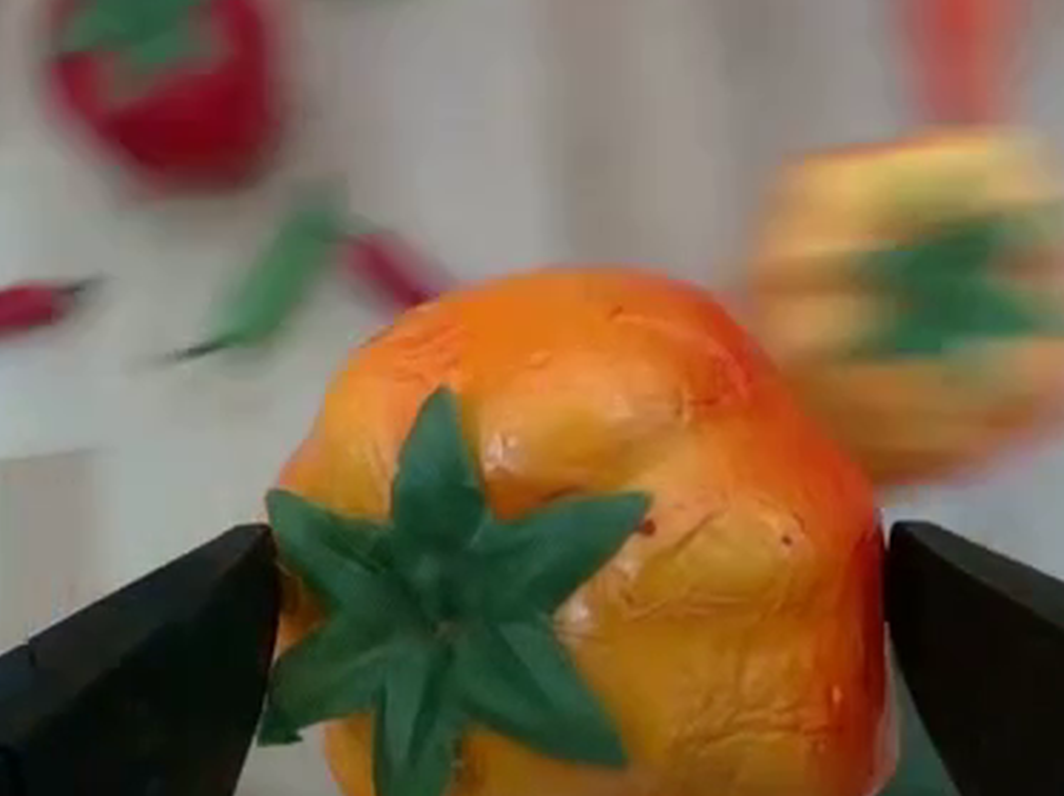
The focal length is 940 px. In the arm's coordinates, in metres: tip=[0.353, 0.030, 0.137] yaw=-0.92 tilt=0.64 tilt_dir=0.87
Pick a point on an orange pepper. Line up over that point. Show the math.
Orange pepper: pixel (571, 609)
Where the gripper would land: (586, 569)
Offset right in the picture ≈ -0.001 m
Offset up in the picture ≈ -0.006 m
Picture right, in the arm's axes = (cos(yaw), sin(yaw)) = (cos(-0.92), sin(-0.92)) = (0.606, -0.796)
Picture up, in the arm's axes = (-sin(yaw), cos(yaw)) = (0.796, 0.606)
Move = offset right * picture right + offset up * picture up = -0.001 * (0.606, -0.796) + (-0.006) * (0.796, 0.606) = (-0.005, -0.003) m
New position = tip + move = (0.353, 0.030) + (-0.005, -0.003) = (0.348, 0.027) m
Length of the move = sqrt((-0.005)^2 + (-0.003)^2) = 0.006 m
Lined up already (within 0.02 m)? 0.006 < 0.02, so yes
